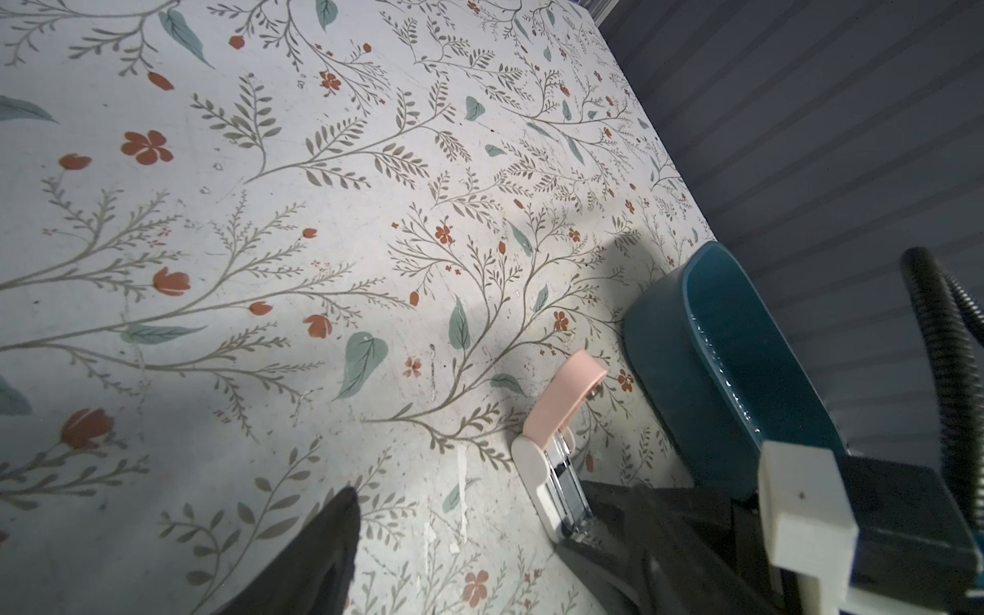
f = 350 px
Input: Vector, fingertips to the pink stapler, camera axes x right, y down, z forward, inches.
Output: (1.1, 0.6, 3.3)
